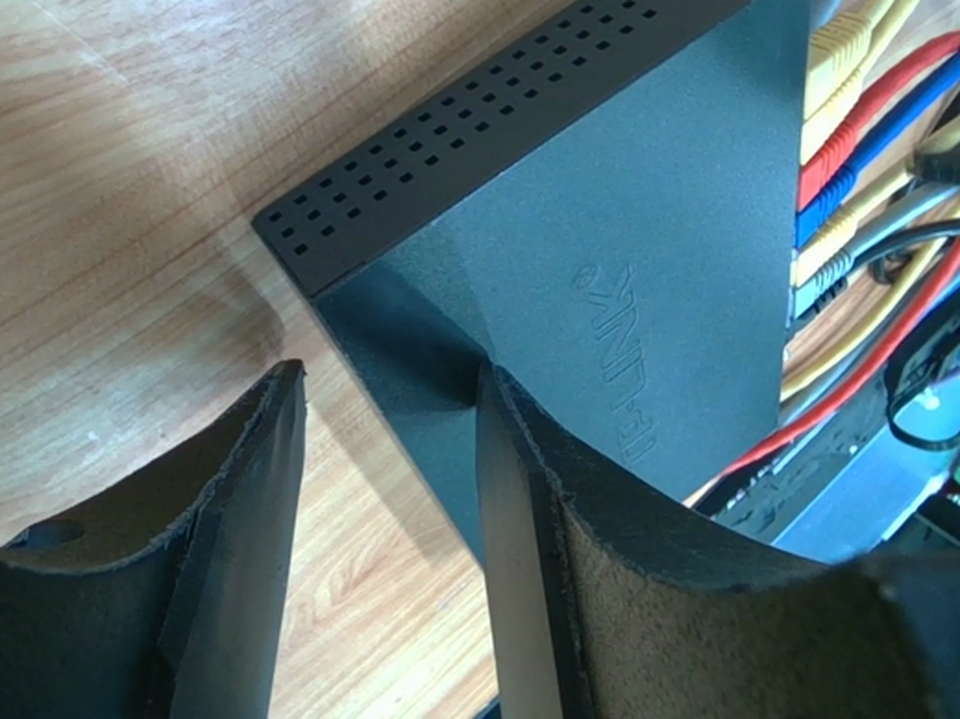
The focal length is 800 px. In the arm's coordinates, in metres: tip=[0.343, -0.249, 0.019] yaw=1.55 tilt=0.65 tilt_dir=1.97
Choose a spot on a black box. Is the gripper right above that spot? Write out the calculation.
Black box: pixel (546, 230)
Spot straight below the gripper: (386, 381)
Error right in the picture ≈ 0.024 m
Error up in the picture ≈ 0.032 m
Picture right, in the arm's axes = (cos(yaw), sin(yaw)) = (cos(1.55), sin(1.55)) = (0.021, 1.000)
Picture up, in the arm's axes = (-sin(yaw), cos(yaw)) = (-1.000, 0.021)
Move = error right * picture right + error up * picture up = 0.024 * (0.021, 1.000) + 0.032 * (-1.000, 0.021) = (-0.031, 0.025) m
Goal = tip + move = (0.343, -0.249) + (-0.031, 0.025) = (0.312, -0.224) m
Length of the move = sqrt((-0.031)^2 + 0.025^2) = 0.040 m
Lined up (within 0.02 m)? 0.040 >= 0.02, so no
